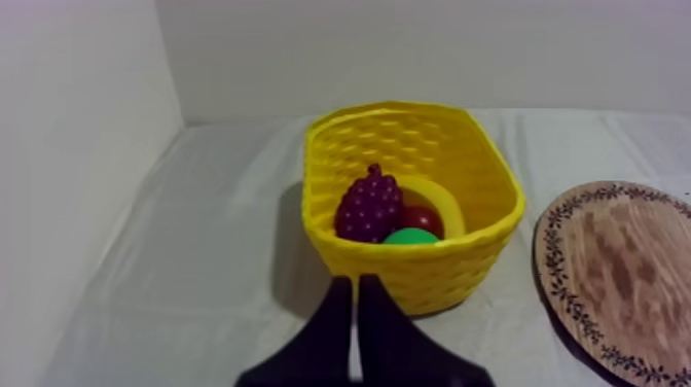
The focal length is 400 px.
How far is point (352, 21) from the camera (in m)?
0.597
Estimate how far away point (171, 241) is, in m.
0.465
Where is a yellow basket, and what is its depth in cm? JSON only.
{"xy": [410, 270], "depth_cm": 27.8}
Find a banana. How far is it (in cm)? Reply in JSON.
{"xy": [436, 201], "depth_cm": 42.4}
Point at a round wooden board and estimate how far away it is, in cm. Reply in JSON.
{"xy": [617, 279], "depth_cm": 33.5}
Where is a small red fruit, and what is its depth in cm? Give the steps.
Location: (421, 218)
Opposite edges: (402, 213), (442, 225)
Size in the image = √((442 − 402)² + (225 − 213)²) = 42 px
Real size ≈ 4.3 cm
Depth = focal length × real size / size in the image = 400 × 4.3 / 42 = 41.0 cm
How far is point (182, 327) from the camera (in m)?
0.359
